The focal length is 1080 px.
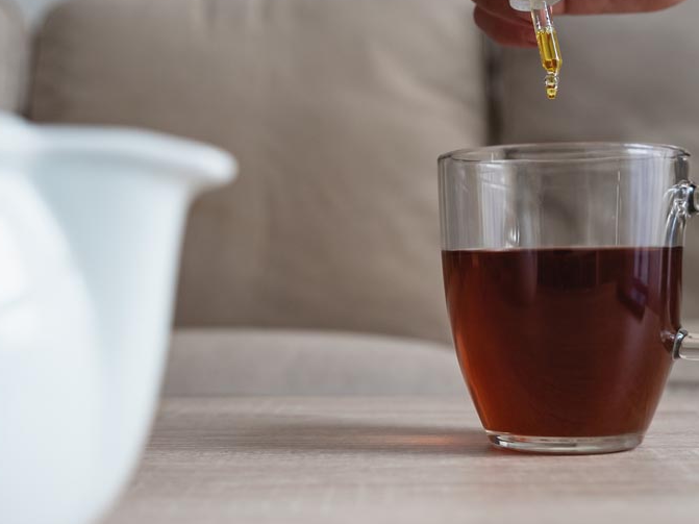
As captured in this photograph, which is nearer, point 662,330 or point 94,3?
point 662,330

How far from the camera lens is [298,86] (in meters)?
1.73

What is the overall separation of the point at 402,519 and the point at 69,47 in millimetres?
1617

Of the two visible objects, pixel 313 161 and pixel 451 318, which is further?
pixel 313 161

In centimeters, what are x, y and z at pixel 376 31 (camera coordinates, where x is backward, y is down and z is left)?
(-175, -38, -4)

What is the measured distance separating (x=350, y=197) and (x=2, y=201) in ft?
4.65

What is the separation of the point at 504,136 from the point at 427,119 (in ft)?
0.47

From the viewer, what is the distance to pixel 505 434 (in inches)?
19.9

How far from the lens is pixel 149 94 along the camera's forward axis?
1748 mm

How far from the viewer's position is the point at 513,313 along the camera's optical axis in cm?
48

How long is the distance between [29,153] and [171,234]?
52 mm

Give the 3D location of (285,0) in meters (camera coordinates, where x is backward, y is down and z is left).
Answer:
(-1.80, -0.44, 0.11)

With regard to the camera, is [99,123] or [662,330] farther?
[99,123]

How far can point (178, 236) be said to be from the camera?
0.32 metres

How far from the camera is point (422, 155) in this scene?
168 centimetres

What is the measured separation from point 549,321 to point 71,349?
261 mm

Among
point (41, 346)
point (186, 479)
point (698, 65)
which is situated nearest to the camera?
point (41, 346)

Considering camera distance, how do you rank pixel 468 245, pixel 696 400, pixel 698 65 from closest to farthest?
pixel 468 245, pixel 696 400, pixel 698 65

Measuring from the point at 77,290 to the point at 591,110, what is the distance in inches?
57.6

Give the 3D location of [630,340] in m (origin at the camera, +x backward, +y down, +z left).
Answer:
(-0.48, 0.03, -0.13)

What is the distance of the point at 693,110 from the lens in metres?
1.61

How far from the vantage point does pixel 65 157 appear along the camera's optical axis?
264 millimetres

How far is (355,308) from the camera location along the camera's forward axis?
5.33ft
